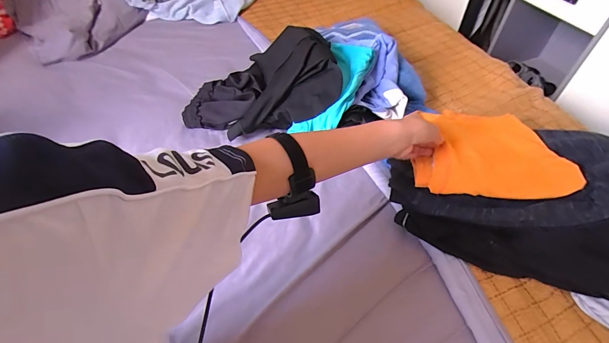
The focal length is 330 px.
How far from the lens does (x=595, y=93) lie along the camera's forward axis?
116.2cm

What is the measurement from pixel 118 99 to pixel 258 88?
0.46m

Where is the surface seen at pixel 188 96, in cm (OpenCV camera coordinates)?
(-30.2, -19.7, 86.7)

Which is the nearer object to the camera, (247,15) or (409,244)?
(409,244)

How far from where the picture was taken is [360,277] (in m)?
0.57

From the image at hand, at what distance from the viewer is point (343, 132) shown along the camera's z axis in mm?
448

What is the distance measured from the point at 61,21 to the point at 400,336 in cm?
121.0

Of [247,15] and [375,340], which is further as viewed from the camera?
[247,15]

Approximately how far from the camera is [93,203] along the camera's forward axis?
191 millimetres

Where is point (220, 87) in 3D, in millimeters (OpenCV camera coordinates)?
(-208, -208, 819)

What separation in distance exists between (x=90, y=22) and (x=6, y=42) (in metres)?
0.29

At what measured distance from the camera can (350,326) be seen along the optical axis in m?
0.53

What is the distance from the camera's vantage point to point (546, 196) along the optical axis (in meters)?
0.56

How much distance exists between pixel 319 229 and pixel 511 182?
34.8cm

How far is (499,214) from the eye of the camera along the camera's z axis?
55.9 centimetres

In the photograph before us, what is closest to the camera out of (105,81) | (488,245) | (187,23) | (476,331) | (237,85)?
(476,331)

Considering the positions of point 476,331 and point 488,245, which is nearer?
point 476,331

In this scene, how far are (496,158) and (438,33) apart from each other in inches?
26.25

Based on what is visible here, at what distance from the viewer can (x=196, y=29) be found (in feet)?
3.75

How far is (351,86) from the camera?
2.267 feet

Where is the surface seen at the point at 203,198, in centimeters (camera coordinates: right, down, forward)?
(-8.9, 2.4, 29.4)

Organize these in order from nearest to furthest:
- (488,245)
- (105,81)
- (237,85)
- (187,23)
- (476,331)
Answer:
(476,331) → (488,245) → (237,85) → (105,81) → (187,23)

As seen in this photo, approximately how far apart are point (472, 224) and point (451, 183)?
94mm
